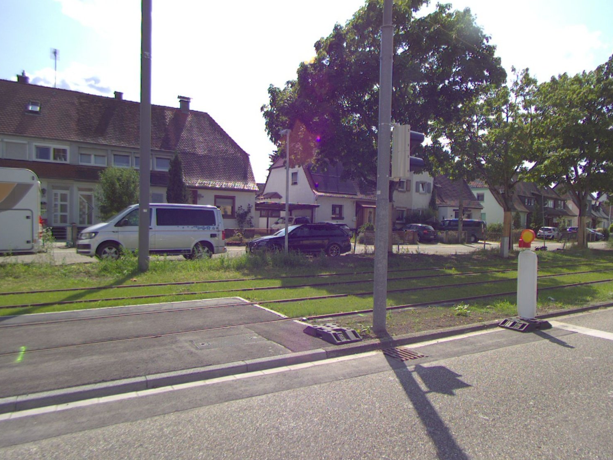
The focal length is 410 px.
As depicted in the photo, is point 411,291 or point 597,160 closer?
point 411,291

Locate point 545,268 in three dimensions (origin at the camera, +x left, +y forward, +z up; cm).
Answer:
(-923, 1548, -141)

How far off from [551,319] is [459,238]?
28548mm

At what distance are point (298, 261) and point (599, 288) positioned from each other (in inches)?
342

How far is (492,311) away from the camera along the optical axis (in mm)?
7281

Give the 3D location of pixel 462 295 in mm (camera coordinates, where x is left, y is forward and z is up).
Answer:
(-3571, 9191, -1436)

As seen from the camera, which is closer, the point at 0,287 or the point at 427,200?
the point at 0,287

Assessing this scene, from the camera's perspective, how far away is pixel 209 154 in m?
29.9

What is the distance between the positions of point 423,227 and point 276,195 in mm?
13365

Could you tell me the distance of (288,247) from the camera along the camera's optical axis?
45.9 feet

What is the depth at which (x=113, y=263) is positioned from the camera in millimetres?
11429

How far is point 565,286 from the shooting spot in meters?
10.6

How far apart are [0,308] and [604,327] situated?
9.90 metres

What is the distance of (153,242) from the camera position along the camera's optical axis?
45.0 ft

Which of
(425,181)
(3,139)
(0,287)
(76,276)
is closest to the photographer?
(0,287)

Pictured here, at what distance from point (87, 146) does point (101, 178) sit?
397cm

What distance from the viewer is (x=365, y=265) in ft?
47.5

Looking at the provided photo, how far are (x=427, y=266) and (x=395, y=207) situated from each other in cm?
2463

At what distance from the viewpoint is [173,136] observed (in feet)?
96.4

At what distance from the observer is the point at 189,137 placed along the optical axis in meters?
30.0

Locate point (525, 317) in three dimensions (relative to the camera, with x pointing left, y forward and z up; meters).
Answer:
(-3.52, 6.46, -1.35)

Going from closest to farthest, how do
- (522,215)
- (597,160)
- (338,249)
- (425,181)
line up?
(338,249), (597,160), (425,181), (522,215)

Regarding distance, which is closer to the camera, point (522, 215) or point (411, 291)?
point (411, 291)
